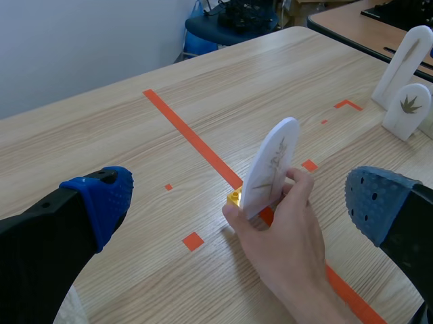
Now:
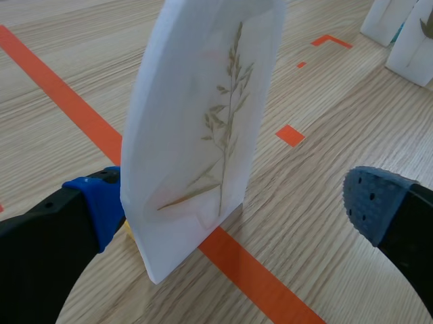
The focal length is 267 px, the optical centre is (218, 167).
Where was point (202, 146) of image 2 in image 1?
[268, 169]
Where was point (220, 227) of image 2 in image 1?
[269, 206]
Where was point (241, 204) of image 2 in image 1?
[280, 197]
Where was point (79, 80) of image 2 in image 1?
[196, 126]
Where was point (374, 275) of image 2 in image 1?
[341, 236]
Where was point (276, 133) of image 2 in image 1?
[301, 164]
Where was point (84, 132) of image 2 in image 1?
[202, 155]
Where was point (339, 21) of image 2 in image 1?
[358, 89]
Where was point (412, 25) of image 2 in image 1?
[396, 103]
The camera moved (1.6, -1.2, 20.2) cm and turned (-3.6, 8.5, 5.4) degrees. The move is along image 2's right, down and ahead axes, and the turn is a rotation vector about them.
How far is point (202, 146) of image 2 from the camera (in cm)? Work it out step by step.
Match in image 1: (268, 169)
Lens distortion: small
Corrected for the turn = (268, 169) rotated by (3.6, -8.5, -5.4) degrees = (227, 150)
Disparity in x = 227 − 202 = 25 px
Pixels from centre = 227 − 218 = 9 px
Depth = (focal length × move right − pixels from centre × move ahead) ÷ disparity = (267 × 1.6 − 9 × 20.2) ÷ 25 = (427.2 − 181.8) ÷ 25 = 245.4 ÷ 25 = 9.8 cm
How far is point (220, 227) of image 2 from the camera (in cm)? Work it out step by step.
Match in image 1: (269, 206)
Lens distortion: small
Corrected for the turn = (269, 206) rotated by (3.6, -8.5, -5.4) degrees = (231, 185)
Disparity in y = 185 − 227 = -42 px
Pixels from centre = 185 − 167 = 18 px
Depth = (focal length × move down − pixels from centre × move ahead) ÷ disparity = (267 × (-1.2) − 18 × 20.2) ÷ (-42) = (-320.4 − 363.6) ÷ (-42) = -684 ÷ (-42) = 16.3 cm
